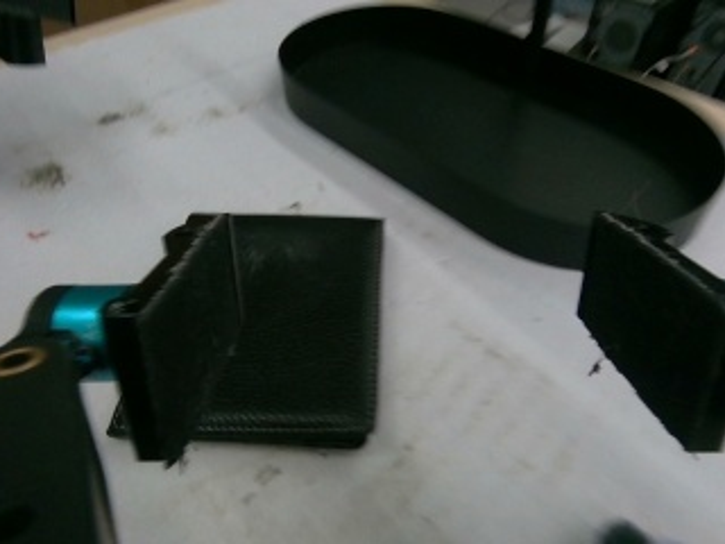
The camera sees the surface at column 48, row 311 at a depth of 8 cm.
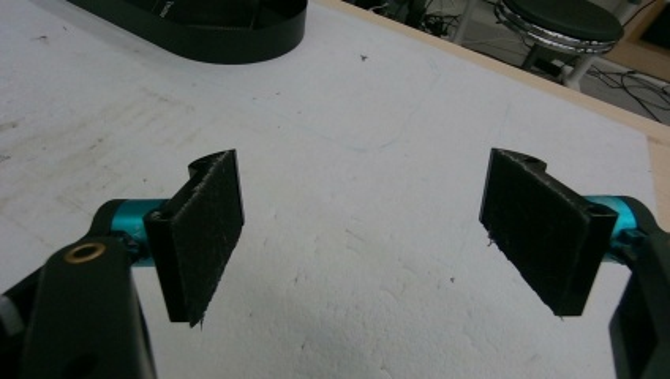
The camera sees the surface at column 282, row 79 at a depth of 29 cm.
